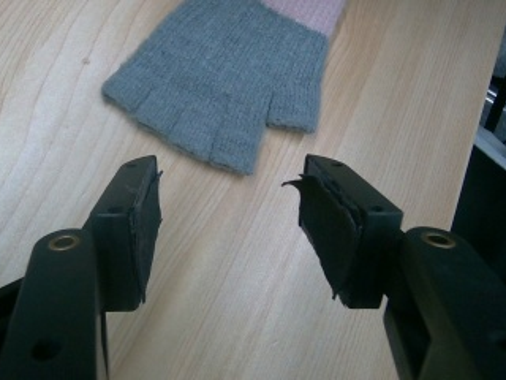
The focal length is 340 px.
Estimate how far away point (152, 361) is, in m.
0.16
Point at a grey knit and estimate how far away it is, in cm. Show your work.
Position in the image: (219, 78)
Endpoints: (148, 38), (314, 125)
Size in the image = sqrt((314 - 148)^2 + (125 - 38)^2) = 187 px
Real size ≈ 11.1 cm
Distance = focal length * real size / size in the image = 340 * 11.1 / 187 = 20.2 cm
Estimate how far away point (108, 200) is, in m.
0.08
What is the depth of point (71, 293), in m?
0.06
